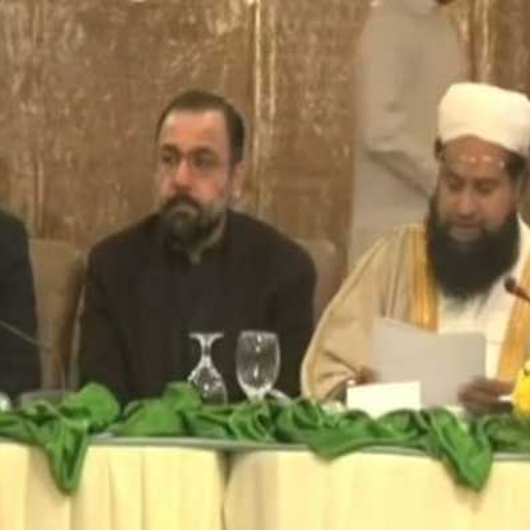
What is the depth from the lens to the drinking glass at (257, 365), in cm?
1071.9
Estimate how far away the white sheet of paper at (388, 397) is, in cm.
1049.3
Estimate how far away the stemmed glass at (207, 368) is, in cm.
1112.8
